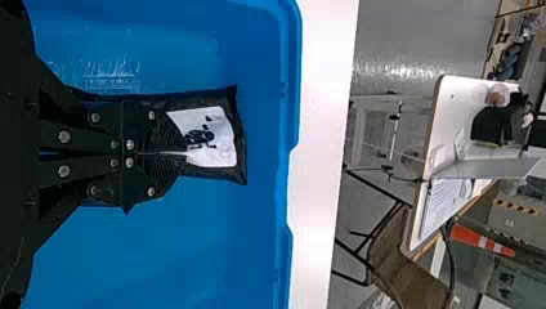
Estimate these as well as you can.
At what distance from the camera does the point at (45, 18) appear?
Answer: 17.2 cm.
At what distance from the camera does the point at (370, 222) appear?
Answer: 236.2 cm.
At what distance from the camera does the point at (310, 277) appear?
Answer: 45.8 cm.
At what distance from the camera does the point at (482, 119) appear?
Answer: 112.0 cm.
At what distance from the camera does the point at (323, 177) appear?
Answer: 41.3 cm.
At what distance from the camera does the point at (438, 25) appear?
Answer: 242.6 cm.
